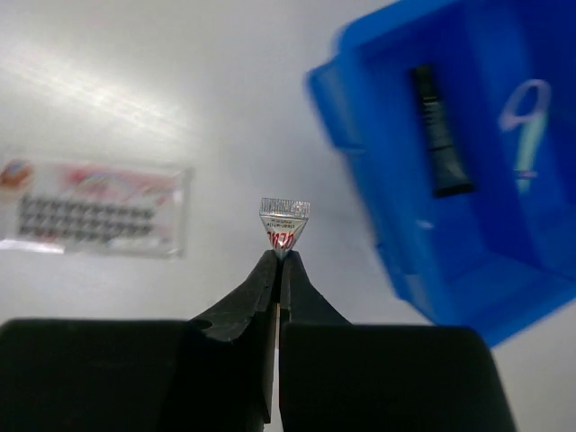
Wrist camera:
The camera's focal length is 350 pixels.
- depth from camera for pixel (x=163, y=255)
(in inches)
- 10 in
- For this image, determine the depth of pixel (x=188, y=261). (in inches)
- 10 in
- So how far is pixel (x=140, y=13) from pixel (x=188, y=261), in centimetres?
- 16 cm
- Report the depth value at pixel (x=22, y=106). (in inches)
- 8 in
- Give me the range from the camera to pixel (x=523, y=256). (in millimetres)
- 247 mm
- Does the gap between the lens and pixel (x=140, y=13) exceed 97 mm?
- Yes
